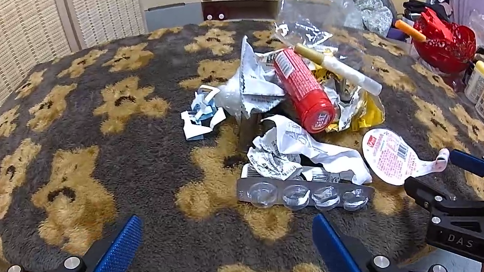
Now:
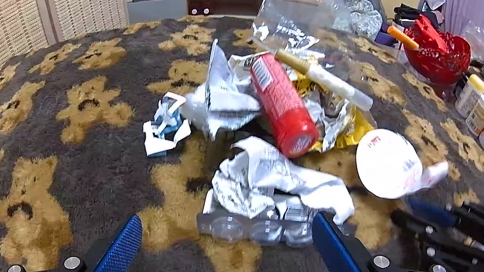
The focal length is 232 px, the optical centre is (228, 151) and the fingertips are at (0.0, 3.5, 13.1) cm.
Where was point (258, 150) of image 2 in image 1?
[283, 123]
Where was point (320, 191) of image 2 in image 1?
[339, 160]
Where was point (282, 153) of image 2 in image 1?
[305, 129]
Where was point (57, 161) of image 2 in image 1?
[98, 149]
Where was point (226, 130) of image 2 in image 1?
[257, 112]
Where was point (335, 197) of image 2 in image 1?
[353, 166]
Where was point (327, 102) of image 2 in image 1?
[341, 89]
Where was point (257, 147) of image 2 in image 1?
[282, 121]
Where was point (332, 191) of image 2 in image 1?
[350, 161]
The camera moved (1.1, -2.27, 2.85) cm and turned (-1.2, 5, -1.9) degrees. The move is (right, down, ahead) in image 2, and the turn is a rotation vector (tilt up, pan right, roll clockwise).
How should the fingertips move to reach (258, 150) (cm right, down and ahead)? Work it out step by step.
In image 1: (283, 123)
Lens distortion: small
Without the rotation = (283, 123) rotated by (1.2, -5, 1.9) degrees = (263, 120)
Disparity in y = 120 - 150 = -30 px
Pixels from centre = 120 - 151 = -31 px
Depth = (focal length · move down - pixels from centre · move ahead) / disparity = (232 · (-2.27) - (-31) · 2.85) / (-30) = (-526.64 - (-88.35)) / (-30) = -438.29 / (-30) = 14.6 cm
Right of the camera = (x - centre x) · depth / focal length = (258 - 228) · 14.6 / 232 = 1.9 cm
Down from the camera = (y - centre y) · depth / focal length = (150 - 151) · 14.6 / 232 = -0.1 cm
Offset = (right, down, depth) - fingertips = (1.9, -0.1, 14.6) - (0.0, 3.5, 13.1) = (1.9, -3.6, 1.5) cm
Between the fingers? no
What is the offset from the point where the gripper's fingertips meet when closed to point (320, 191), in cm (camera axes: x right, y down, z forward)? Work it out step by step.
In image 1: (339, 160)
Lens distortion: small
Without the rotation = (339, 160) rotated by (1.2, -5, 1.9) degrees = (315, 158)
Disparity in y = 158 - 191 = -33 px
Pixels from centre = 158 - 151 = 7 px
Depth = (focal length · move down - pixels from centre · move ahead) / disparity = (232 · (-2.27) - 7 · 2.85) / (-33) = (-526.64 - 19.95) / (-33) = -546.59 / (-33) = 16.6 cm
Right of the camera ≈ 7.0 cm
Down from the camera ≈ 3.1 cm
Offset = (right, down, depth) - fingertips = (7.0, 3.1, 16.6) - (0.0, 3.5, 13.1) = (7.0, -0.4, 3.5) cm
Between the fingers? no
